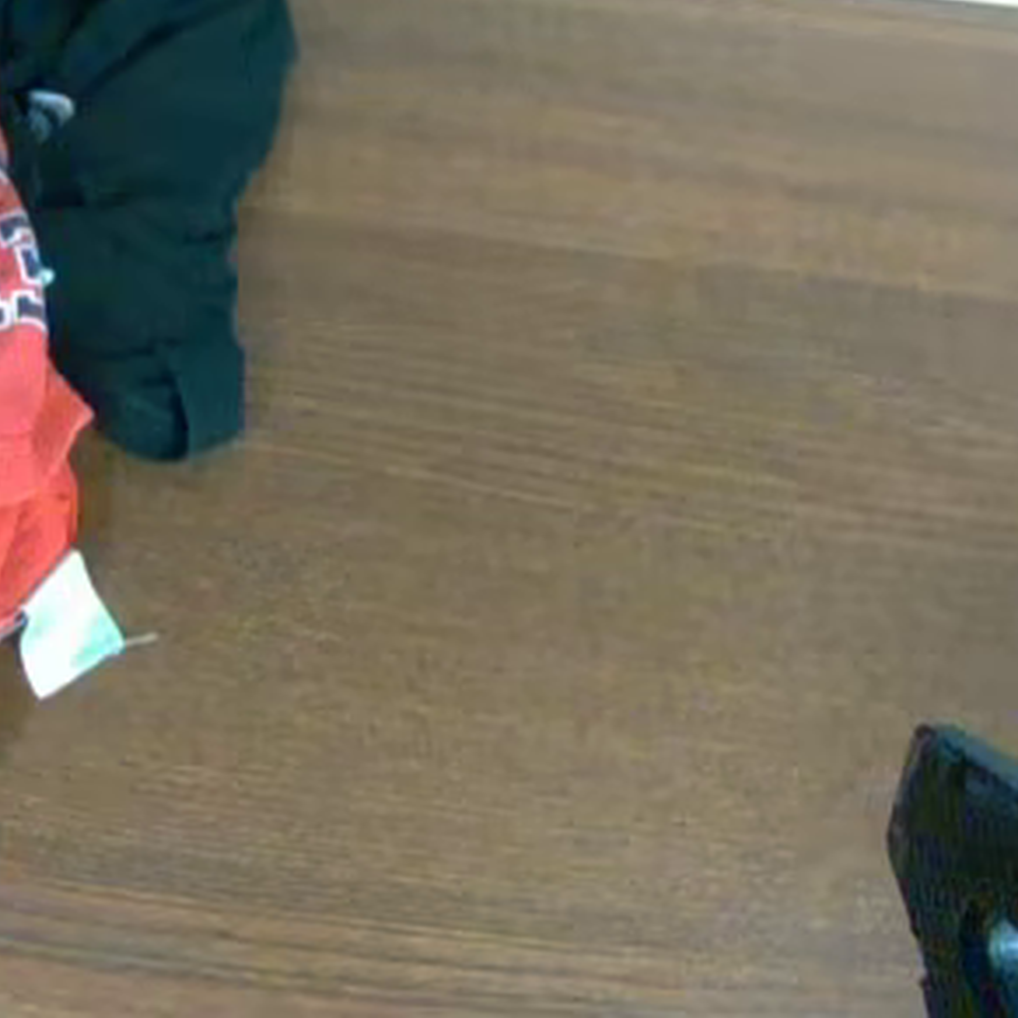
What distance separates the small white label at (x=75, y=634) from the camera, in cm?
37.1
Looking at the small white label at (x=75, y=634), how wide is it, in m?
0.029
